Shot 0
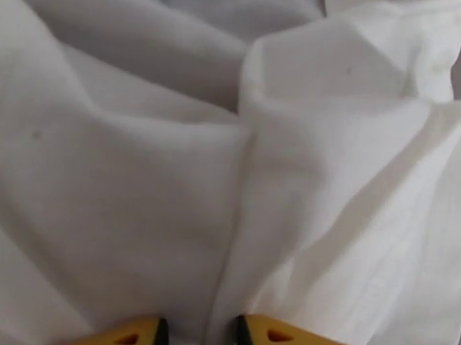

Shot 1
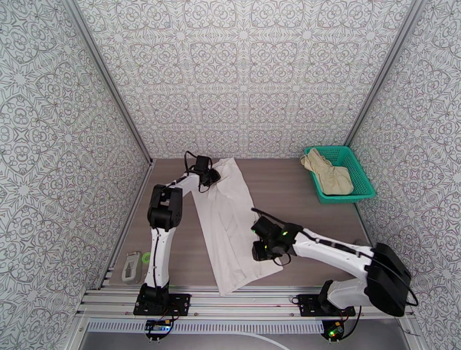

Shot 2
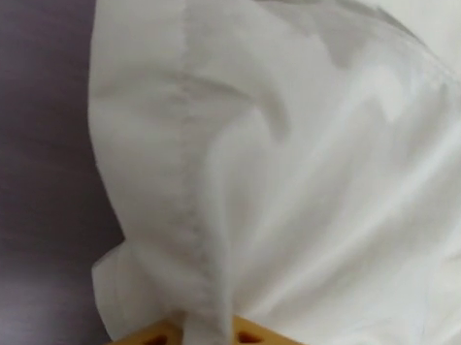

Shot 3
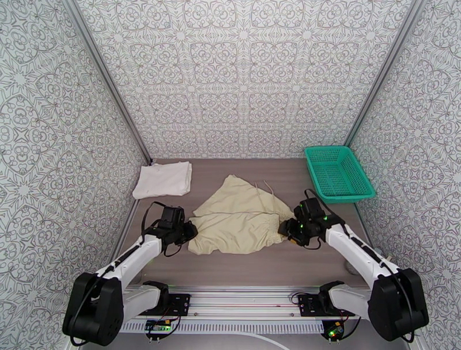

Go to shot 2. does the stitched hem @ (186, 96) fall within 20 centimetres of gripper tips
yes
